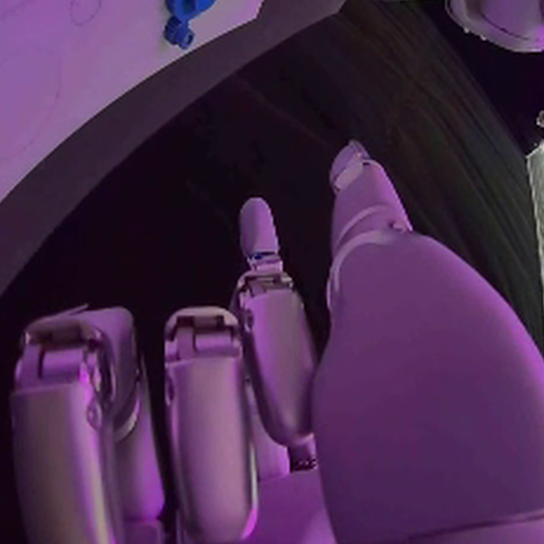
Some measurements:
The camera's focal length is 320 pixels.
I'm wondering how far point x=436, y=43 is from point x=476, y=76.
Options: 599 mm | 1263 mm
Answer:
599 mm
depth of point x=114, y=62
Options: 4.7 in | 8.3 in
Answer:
8.3 in
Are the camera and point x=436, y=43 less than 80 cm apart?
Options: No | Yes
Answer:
No
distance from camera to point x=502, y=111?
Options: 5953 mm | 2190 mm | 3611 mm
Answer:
2190 mm
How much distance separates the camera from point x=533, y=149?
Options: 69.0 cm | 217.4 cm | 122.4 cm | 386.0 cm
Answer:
217.4 cm
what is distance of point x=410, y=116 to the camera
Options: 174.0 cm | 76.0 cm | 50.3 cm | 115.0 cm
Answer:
115.0 cm
